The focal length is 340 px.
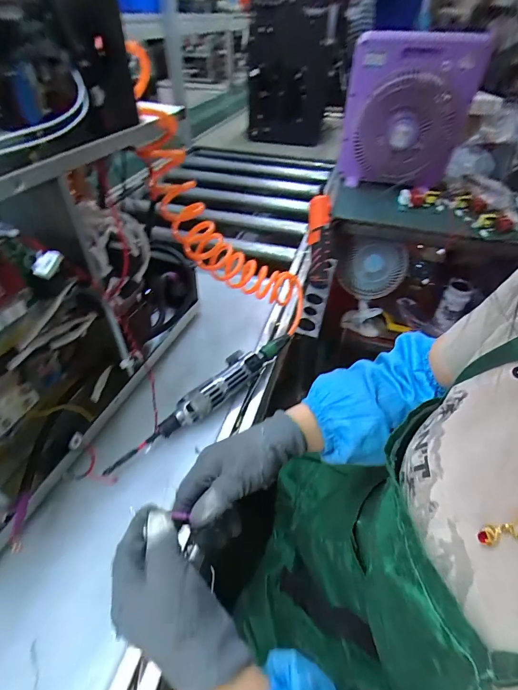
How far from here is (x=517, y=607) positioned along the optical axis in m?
0.167

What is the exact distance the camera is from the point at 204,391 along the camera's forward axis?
1.568 feet

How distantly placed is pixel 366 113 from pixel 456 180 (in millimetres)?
381

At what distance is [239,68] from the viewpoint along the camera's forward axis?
208.3 centimetres

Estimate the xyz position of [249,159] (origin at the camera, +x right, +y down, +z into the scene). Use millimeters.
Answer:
(-37, -707, 1296)

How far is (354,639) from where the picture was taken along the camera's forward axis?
0.350m

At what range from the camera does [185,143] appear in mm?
1247

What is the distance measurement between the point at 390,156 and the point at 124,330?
86.8cm

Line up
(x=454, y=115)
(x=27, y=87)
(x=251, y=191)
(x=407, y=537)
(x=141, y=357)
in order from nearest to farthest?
1. (x=407, y=537)
2. (x=27, y=87)
3. (x=141, y=357)
4. (x=454, y=115)
5. (x=251, y=191)

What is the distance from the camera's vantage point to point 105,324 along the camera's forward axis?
452mm

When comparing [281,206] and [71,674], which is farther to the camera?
[281,206]

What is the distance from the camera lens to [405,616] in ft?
0.698

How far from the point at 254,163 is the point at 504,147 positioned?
811 millimetres

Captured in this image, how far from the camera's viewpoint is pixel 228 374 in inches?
19.74

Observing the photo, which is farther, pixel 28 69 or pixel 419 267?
pixel 419 267

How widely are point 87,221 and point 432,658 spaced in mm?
457

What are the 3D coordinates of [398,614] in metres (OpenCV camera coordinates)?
(0.090, 0.174, 0.221)

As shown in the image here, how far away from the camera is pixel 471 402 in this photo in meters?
0.239

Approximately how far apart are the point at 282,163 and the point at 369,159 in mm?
414

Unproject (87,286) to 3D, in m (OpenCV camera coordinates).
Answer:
(-0.208, -0.071, 0.415)

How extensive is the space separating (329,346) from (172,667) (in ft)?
3.423

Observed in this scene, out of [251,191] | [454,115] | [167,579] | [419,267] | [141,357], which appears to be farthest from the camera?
[419,267]

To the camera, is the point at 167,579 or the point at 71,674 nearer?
the point at 167,579
